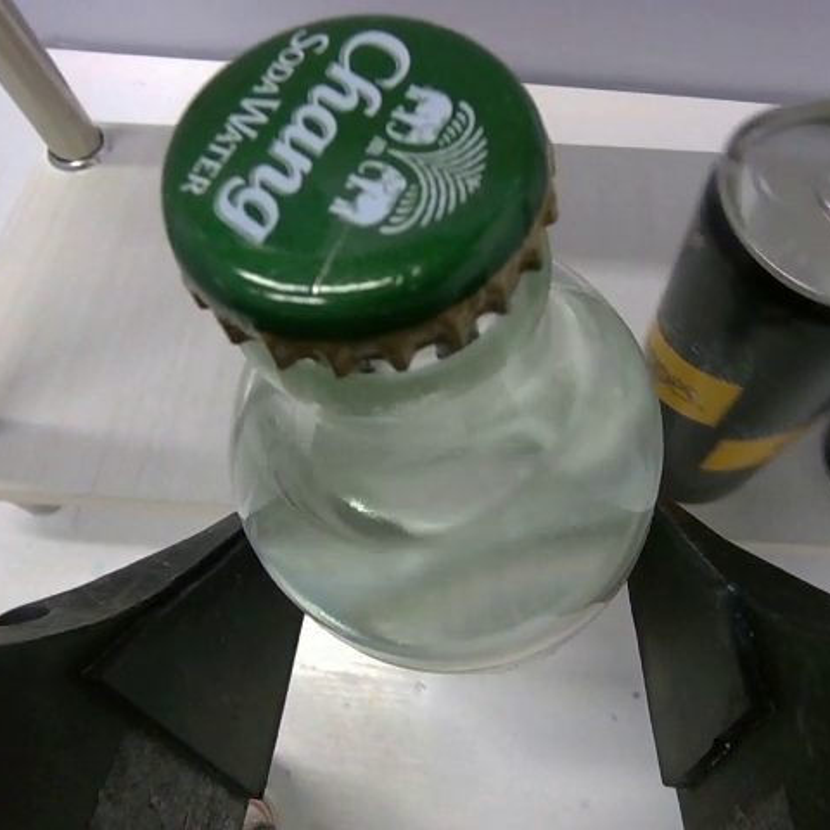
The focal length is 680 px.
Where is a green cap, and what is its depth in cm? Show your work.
Location: (358, 177)
Opposite edges: (169, 239), (538, 116)
Apparent size = √((538 − 169)² + (239 − 116)²) = 389 px
Physical size ≈ 3.8 cm
Depth = focal length × physical size ÷ apparent size = 680 × 3.8 ÷ 389 = 6.6 cm
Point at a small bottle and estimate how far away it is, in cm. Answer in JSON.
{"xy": [446, 453], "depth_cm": 9.0}
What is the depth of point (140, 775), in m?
0.076
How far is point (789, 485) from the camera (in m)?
0.264
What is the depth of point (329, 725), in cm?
28.6
